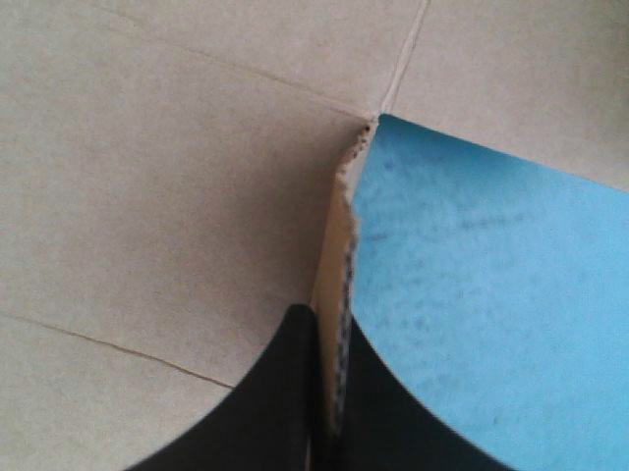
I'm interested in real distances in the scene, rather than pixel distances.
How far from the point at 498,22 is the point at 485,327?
119 mm

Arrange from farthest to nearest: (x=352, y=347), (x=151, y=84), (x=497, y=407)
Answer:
(x=497, y=407) → (x=151, y=84) → (x=352, y=347)

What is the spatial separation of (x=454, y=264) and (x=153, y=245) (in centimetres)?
11.6

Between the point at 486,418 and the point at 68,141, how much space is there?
195 millimetres

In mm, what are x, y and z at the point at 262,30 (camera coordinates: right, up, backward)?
(-18, 64, -173)

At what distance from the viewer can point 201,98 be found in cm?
17.3

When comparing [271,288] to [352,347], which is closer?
[352,347]

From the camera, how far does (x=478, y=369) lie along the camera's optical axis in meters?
0.20

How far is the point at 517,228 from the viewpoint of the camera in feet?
0.64

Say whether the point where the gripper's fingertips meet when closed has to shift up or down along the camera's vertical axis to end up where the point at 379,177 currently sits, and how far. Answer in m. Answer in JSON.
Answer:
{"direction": "up", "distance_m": 0.046}

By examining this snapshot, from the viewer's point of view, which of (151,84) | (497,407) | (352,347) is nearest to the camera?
(352,347)

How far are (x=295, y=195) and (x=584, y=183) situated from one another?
0.12 metres

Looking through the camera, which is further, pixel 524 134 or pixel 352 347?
pixel 524 134

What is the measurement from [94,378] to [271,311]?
2.71 inches

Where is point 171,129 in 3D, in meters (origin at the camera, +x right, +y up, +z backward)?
(-0.050, 0.030, -0.173)

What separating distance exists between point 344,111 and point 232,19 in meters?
0.05

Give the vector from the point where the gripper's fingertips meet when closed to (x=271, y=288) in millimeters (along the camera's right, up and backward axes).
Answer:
(-17, 3, -61)

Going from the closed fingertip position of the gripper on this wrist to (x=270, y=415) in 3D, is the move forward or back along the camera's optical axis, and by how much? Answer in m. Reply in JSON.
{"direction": "back", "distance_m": 0.049}

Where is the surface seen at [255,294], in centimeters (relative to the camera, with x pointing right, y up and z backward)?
(-2.2, -3.1, -18.3)

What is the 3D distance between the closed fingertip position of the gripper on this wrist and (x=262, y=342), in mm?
69

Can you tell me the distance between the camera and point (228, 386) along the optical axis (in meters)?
0.19

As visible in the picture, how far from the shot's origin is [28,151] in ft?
0.55

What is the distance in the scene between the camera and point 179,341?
0.598 ft

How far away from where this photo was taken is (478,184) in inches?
7.48

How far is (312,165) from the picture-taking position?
0.587 feet

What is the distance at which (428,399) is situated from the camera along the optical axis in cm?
20.0

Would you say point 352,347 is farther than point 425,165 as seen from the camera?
No
